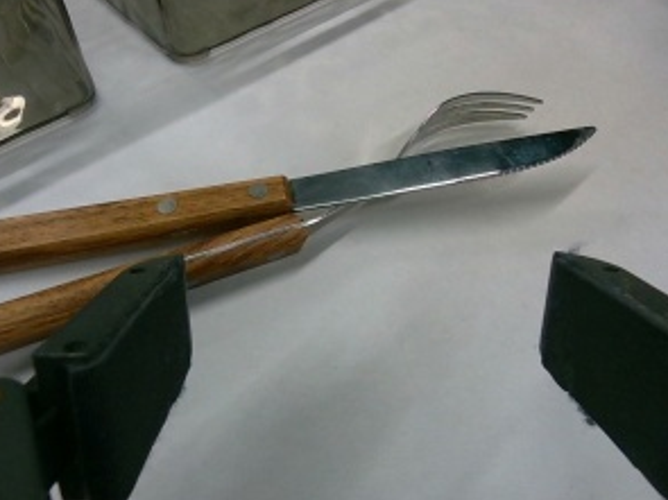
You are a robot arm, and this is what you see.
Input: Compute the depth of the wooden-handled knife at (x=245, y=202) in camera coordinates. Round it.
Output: About 0.15m.
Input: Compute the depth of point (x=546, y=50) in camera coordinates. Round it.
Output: About 0.23m.
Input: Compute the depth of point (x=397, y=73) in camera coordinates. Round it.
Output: About 0.21m.
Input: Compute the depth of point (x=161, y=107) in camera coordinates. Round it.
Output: About 0.19m.
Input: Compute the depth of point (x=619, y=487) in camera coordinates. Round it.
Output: About 0.13m.
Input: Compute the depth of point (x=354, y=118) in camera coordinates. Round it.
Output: About 0.19m.
